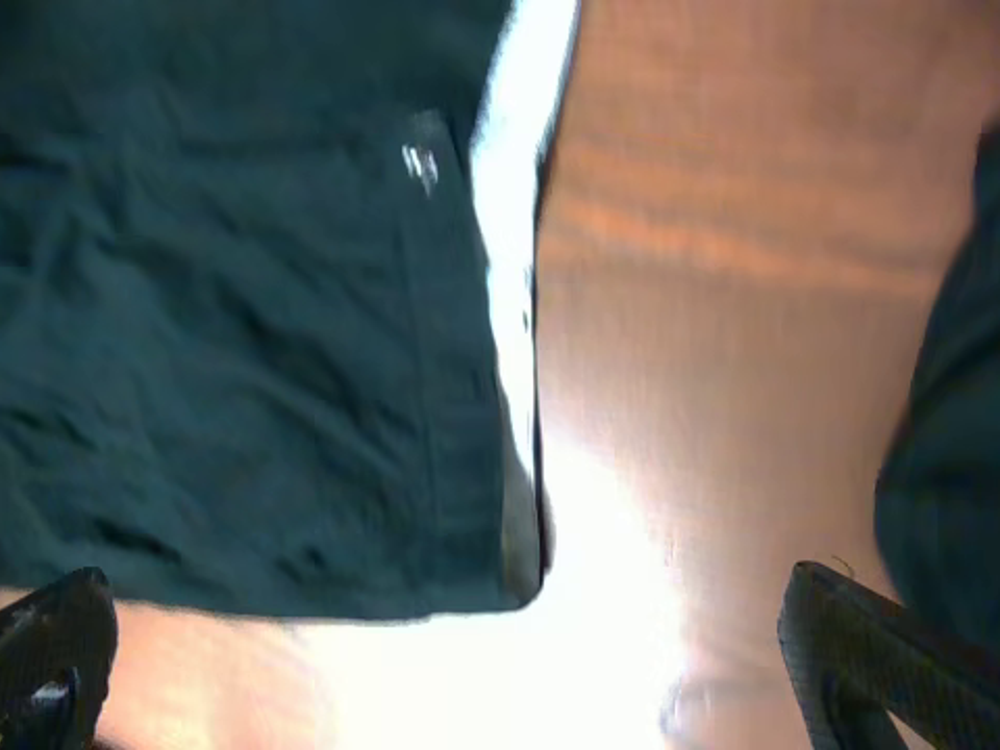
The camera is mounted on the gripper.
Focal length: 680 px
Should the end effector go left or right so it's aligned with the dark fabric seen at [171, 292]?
Left
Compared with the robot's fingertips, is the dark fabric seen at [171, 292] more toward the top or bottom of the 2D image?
Top
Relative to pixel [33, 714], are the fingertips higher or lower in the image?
Higher
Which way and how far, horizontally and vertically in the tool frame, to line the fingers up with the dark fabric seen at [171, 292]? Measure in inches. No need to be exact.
Left 6 in, then down 2 in
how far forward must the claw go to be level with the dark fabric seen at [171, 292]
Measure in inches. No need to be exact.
12 in
